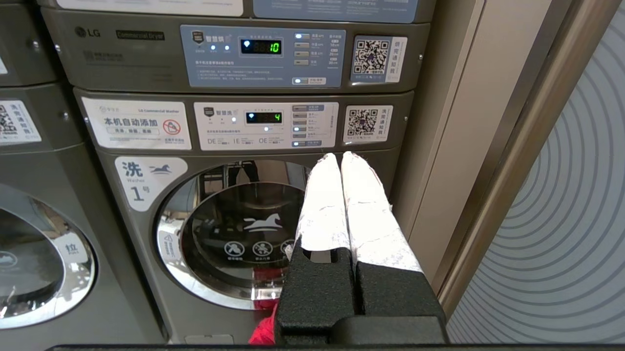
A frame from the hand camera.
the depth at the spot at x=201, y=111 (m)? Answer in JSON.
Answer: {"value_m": 0.603}
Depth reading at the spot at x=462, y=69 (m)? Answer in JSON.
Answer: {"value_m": 0.605}
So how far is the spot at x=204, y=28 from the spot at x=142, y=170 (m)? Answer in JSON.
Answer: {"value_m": 0.333}
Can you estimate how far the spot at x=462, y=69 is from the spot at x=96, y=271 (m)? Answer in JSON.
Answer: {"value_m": 1.018}
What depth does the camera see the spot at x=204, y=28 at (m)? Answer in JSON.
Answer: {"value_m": 0.520}
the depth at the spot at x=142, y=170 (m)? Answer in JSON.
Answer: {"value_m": 0.672}
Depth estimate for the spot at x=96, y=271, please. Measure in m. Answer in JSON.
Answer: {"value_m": 0.853}
